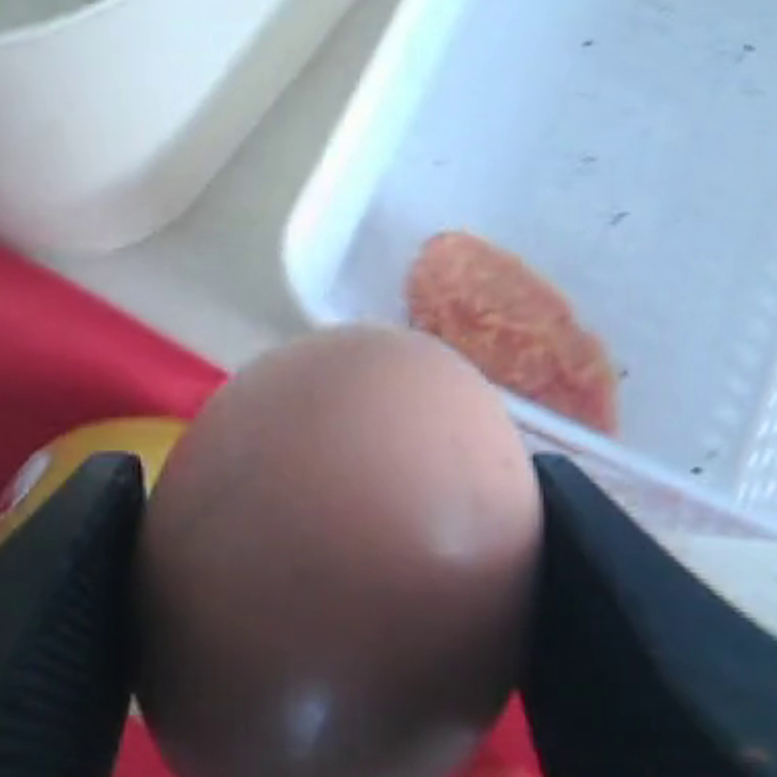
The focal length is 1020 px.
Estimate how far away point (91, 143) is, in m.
0.23
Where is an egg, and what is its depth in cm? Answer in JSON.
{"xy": [342, 538], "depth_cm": 9.0}
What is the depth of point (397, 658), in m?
0.09
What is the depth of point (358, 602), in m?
0.09
